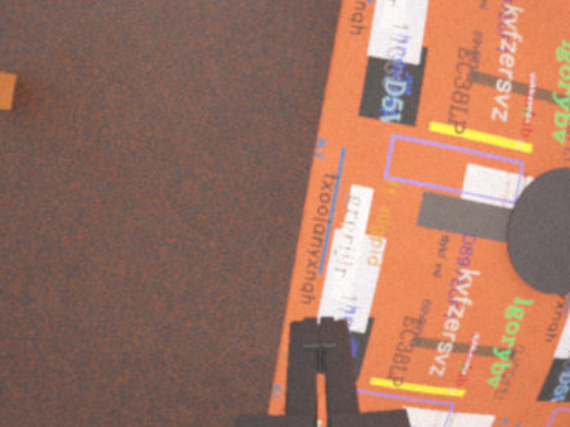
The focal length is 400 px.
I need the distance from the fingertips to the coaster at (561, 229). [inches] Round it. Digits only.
8

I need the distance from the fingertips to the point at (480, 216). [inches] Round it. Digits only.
6

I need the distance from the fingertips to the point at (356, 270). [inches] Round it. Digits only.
5

